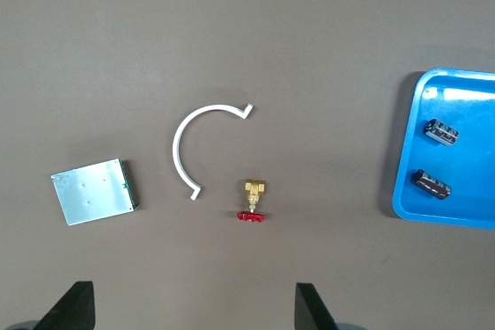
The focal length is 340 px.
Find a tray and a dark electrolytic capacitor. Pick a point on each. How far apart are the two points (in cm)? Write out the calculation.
Tray: at (454, 96), depth ≈ 59.0 cm
Dark electrolytic capacitor: at (421, 178), depth ≈ 59.1 cm
Difference in the image plane ≈ 15.5 cm
Depth difference = 59.1 - 59.0 = 0.1 cm
Straight-line distance = √(difference in the image plane² + depth difference²) = √(15.5² + 0.1²) = 15.5 cm
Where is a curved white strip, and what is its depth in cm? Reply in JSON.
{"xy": [232, 109], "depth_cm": 59.4}
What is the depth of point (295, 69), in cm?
59.4
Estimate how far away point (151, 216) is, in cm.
65.5
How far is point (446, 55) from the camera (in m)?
0.580
